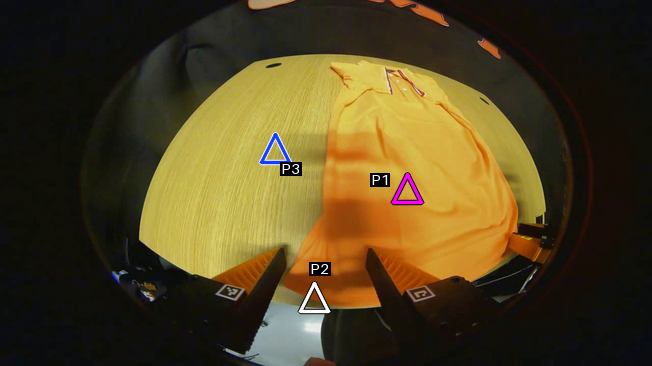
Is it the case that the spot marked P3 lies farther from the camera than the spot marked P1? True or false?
true
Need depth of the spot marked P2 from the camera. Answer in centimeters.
It's 12.2 centimetres away.
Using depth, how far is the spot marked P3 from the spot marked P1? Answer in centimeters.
roughly 17.2 centimetres
